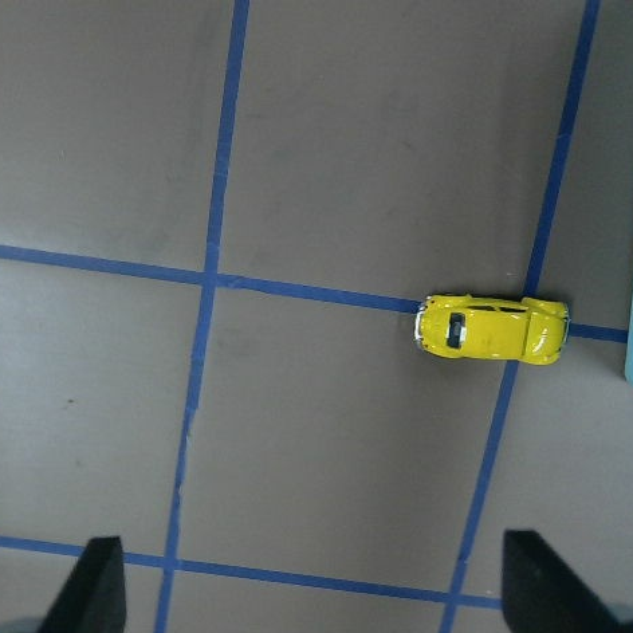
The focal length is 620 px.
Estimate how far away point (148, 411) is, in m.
0.487
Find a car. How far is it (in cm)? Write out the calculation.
Location: (455, 325)
Endpoints: (416, 322), (566, 333)
Span in the image = sqrt((566 - 416)^2 + (333 - 322)^2) = 150 px
True span ≈ 10.5 cm
Depth = focal length * true span / span in the image = 620 * 10.5 / 150 = 43.4 cm
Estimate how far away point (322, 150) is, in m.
0.443
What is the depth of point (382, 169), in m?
0.446
